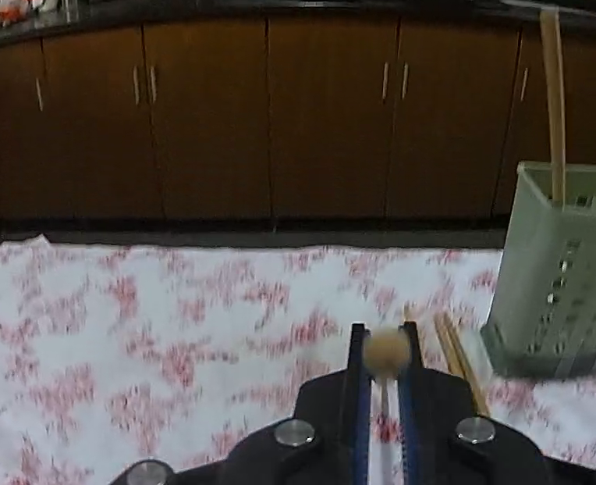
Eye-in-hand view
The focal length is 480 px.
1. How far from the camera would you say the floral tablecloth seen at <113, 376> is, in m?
~0.328 meters.
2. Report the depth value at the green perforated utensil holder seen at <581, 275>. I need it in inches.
~10.1 inches.
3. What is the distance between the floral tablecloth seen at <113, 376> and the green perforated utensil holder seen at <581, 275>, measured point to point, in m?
~0.329 meters.
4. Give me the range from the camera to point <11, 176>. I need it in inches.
~61.5 inches.
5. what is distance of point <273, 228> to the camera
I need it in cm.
~166.2 centimeters.
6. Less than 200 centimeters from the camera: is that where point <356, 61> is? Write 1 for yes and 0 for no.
1
